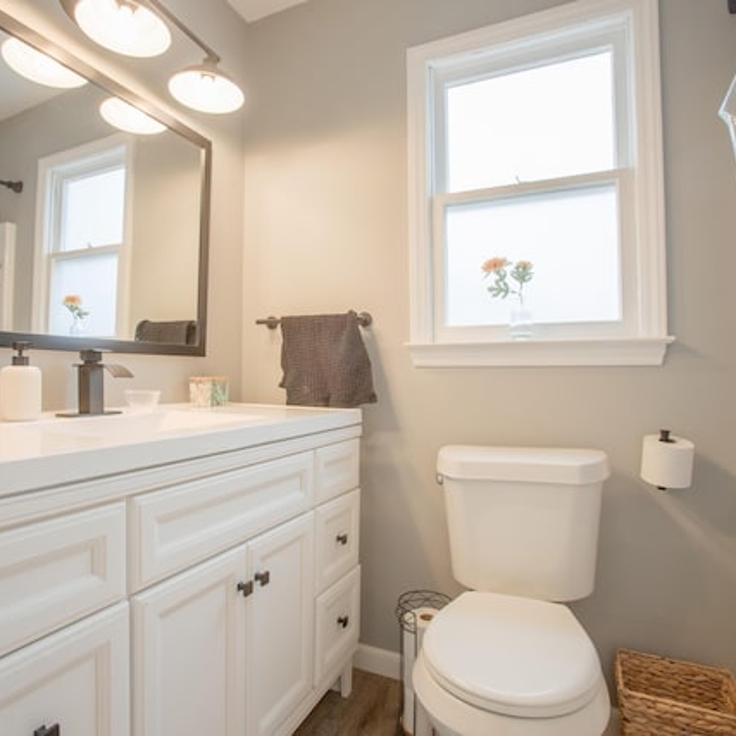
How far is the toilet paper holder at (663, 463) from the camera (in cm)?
122.8
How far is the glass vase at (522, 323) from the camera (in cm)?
156.0
